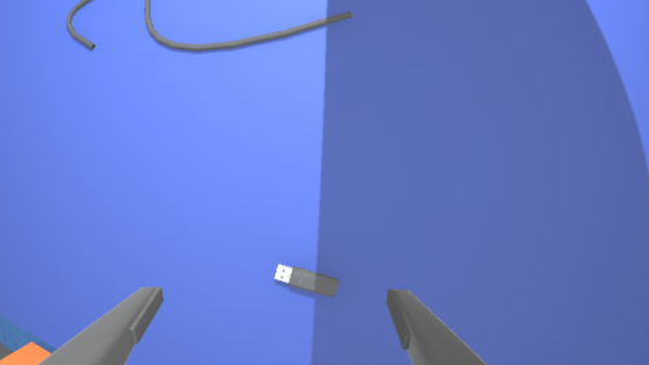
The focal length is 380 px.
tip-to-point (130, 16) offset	Left 15 cm, then up 15 cm, then forward 23 cm.
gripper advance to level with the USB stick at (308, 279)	16 cm.
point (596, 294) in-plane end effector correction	Right 29 cm, then down 10 cm.
